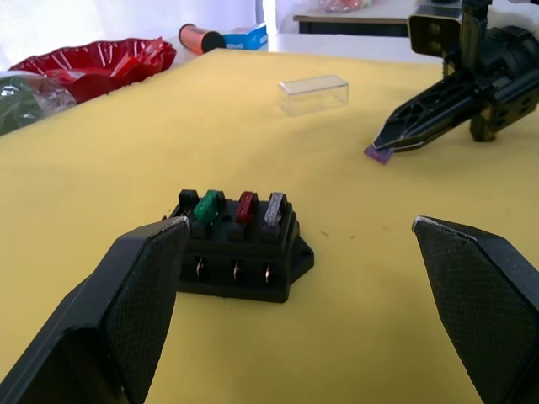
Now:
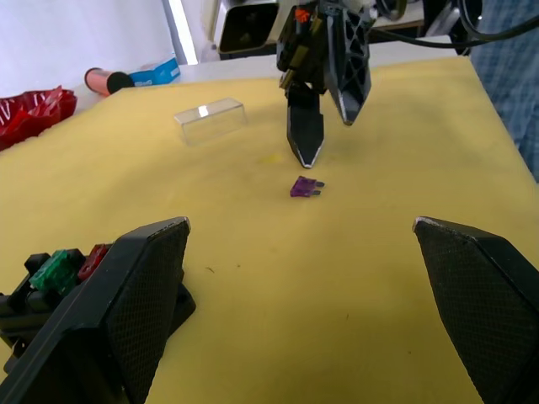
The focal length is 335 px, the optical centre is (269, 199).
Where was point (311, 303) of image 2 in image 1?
[425, 280]
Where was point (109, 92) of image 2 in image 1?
[203, 50]
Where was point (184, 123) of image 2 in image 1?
[291, 93]
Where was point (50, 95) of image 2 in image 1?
[150, 45]
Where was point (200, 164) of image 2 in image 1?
[304, 135]
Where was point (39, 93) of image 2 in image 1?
[139, 42]
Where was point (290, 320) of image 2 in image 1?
[406, 290]
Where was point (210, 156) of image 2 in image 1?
[312, 130]
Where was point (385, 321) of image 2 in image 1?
hidden
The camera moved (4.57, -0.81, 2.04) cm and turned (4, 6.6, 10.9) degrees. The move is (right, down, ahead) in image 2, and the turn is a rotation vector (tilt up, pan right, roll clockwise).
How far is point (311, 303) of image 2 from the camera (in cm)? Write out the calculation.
Same point in image 1: (425, 280)
Lens distortion: small
With the camera's turn undone = (425, 280) rotated by (-4, -6.6, -10.9) degrees = (397, 274)
Shift in x = 397 − 311 = 86 px
Pixels from centre = 397 − 269 = 128 px
Depth = (focal length × move right − pixels from centre × move ahead) ÷ shift = (335 × 4.57 − 128 × 2.04) ÷ 86 = (1530.95 − 261.12) ÷ 86 = 1269.83 ÷ 86 = 14.8 cm
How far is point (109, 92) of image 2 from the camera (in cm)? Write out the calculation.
Same point in image 1: (203, 50)
Lens distortion: small
With the camera's turn undone = (203, 50) rotated by (-4, -6.6, -10.9) degrees = (139, 91)
Shift in x = 139 − 109 = 30 px
Pixels from centre = 139 − 269 = -130 px
Depth = (focal length × move right − pixels from centre × move ahead) ÷ shift = (335 × 4.57 − (-130) × 2.04) ÷ 30 = (1530.95 − (-265.2)) ÷ 30 = 1796.15 ÷ 30 = 59.9 cm
